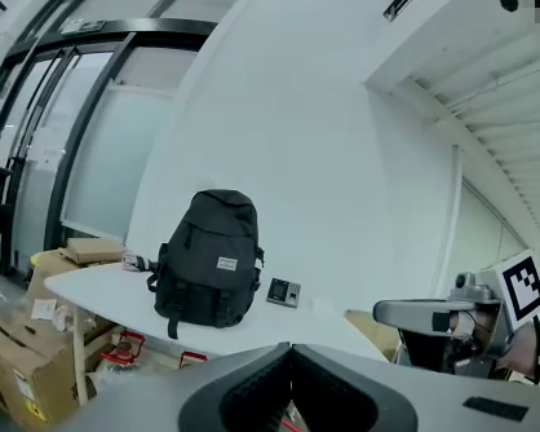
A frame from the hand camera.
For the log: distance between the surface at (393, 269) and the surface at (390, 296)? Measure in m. 0.218
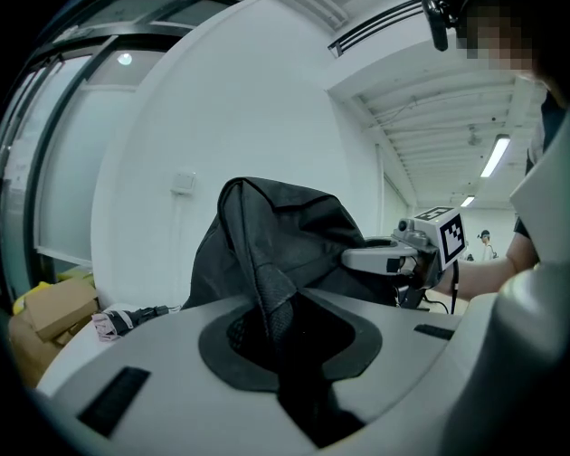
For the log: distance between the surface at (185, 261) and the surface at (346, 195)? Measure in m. 1.209
